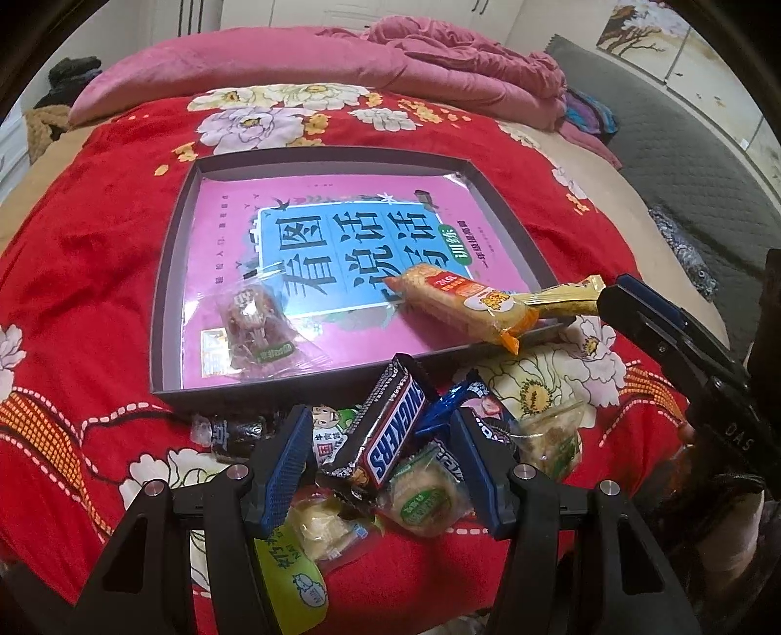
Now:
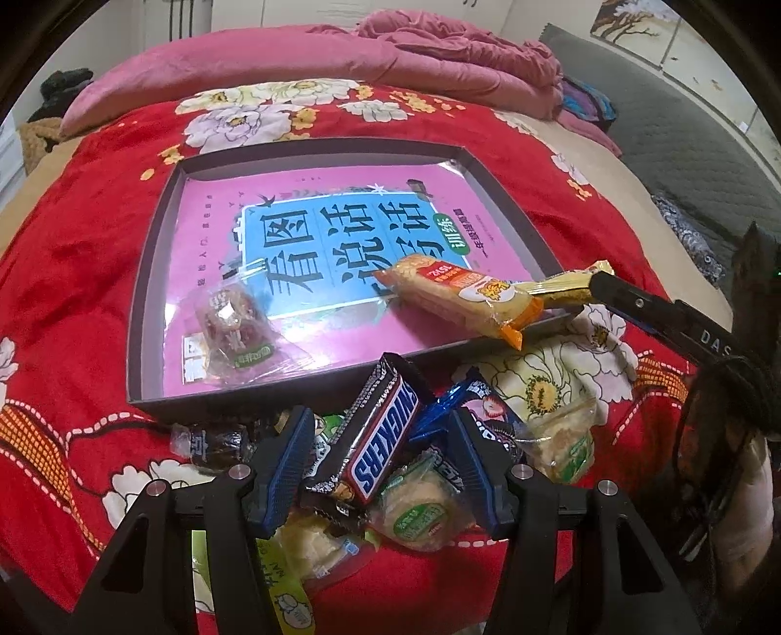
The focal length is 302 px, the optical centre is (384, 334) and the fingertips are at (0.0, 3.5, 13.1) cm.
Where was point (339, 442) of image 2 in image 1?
[356, 432]
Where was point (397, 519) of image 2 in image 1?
[404, 504]
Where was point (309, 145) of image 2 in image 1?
[321, 152]
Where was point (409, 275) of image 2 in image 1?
[418, 283]
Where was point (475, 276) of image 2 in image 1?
[477, 287]
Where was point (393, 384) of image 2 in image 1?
[404, 381]
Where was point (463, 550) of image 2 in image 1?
[461, 538]
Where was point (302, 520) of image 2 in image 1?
[316, 505]
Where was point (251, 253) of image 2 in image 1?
[267, 255]
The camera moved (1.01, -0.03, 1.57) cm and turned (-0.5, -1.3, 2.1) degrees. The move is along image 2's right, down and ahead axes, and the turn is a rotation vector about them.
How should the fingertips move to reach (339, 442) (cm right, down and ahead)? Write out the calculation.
In image 1: (356, 432)
Lens distortion: small
Corrected for the turn = (356, 432) rotated by (0.5, 1.3, -2.1) degrees = (367, 430)
Parallax in x = 367 - 339 = 28 px
Pixels from centre = 367 - 384 = -17 px
Depth = (focal length × move right - pixels from centre × move ahead) / parallax = (302 × 1.01 - (-17) × 1.57) / 28 = (305.02 - (-26.69)) / 28 = 331.71 / 28 = 11.8 cm
Right of the camera ≈ -1.9 cm
Down from the camera ≈ 4.5 cm
Offset = (right, down, depth) - fingertips = (-1.9, 4.5, 11.8) - (0.0, 3.5, 13.1) = (-1.9, 1.0, -1.3) cm
Between the fingers? yes
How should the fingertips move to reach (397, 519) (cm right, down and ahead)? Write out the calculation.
In image 1: (404, 504)
Lens distortion: too large to triangulate
Estimated depth ≈ 11.3 cm
Right of the camera ≈ 0.5 cm
Down from the camera ≈ 8.0 cm
Offset = (right, down, depth) - fingertips = (0.5, 8.0, 11.3) - (0.0, 3.5, 13.1) = (0.5, 4.5, -1.8) cm
Between the fingers? no
